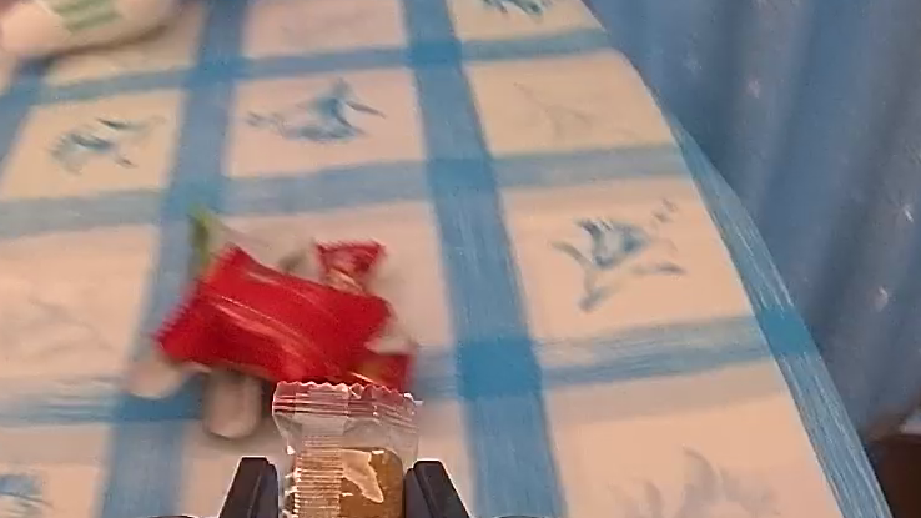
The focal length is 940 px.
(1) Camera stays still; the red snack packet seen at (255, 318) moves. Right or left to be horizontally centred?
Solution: right
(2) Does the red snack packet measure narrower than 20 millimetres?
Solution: no
